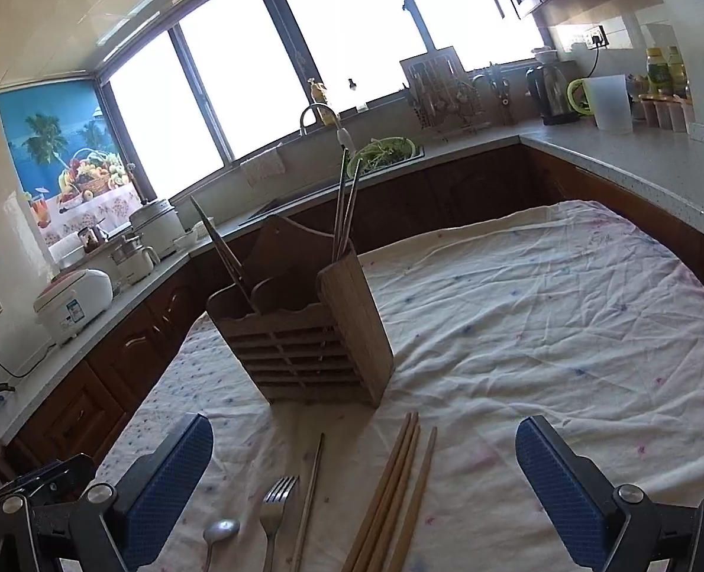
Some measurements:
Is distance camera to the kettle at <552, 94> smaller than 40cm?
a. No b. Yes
a

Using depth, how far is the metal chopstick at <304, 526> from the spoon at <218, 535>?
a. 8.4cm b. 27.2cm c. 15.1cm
a

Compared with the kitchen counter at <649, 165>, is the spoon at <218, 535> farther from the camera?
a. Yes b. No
b

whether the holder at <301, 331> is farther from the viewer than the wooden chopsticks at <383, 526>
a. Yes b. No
a

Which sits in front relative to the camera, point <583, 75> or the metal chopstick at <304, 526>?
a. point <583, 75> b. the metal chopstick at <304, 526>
b

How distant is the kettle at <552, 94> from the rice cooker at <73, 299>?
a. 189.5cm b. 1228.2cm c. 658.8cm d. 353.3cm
a

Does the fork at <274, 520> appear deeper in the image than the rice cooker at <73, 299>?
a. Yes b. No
b

